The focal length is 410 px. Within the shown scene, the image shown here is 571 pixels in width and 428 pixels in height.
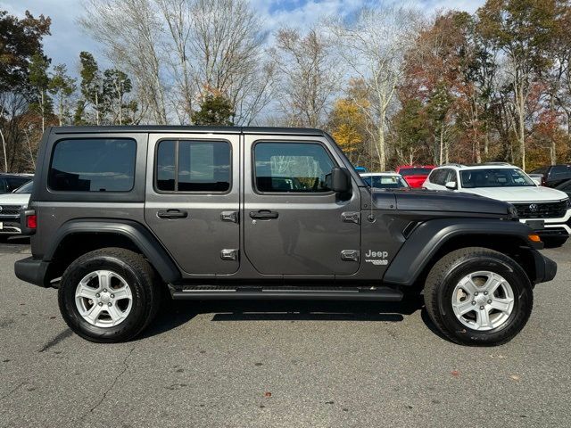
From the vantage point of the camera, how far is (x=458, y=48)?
32.6m

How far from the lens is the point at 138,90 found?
30.7m

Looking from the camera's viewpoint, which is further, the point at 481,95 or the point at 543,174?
the point at 481,95

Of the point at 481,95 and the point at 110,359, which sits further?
the point at 481,95

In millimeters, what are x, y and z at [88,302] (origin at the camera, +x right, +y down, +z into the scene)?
(-1853, 836, 3857)

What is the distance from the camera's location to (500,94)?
3300 centimetres

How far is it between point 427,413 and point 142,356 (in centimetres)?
232

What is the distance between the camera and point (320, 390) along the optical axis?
9.69 ft

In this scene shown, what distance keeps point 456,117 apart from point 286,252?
32556 millimetres

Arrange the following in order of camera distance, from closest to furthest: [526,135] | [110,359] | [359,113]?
[110,359], [526,135], [359,113]

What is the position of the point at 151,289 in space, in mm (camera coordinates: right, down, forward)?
(-1223, 687, 3729)

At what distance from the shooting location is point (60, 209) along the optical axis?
379 cm

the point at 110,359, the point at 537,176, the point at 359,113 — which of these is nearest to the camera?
the point at 110,359

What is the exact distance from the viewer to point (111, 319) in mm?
3799

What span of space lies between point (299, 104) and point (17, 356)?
116 ft

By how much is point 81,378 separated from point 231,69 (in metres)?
28.9

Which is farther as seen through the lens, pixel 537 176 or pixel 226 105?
pixel 226 105

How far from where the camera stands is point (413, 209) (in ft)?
12.3

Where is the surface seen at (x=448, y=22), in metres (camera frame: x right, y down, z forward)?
(12.99, -15.26, 32.66)

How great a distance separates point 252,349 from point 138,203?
1.69 meters

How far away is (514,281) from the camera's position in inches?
142

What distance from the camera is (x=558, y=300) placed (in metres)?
4.94

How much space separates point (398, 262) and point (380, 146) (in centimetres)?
3286
